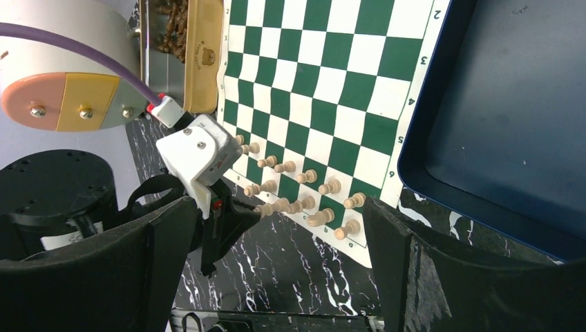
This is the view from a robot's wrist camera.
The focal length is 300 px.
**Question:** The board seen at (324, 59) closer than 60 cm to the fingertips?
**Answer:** Yep.

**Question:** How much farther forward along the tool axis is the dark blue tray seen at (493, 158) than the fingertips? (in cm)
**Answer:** 7.5 cm.

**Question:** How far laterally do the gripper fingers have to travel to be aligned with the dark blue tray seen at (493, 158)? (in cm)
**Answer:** Right 17.0 cm.

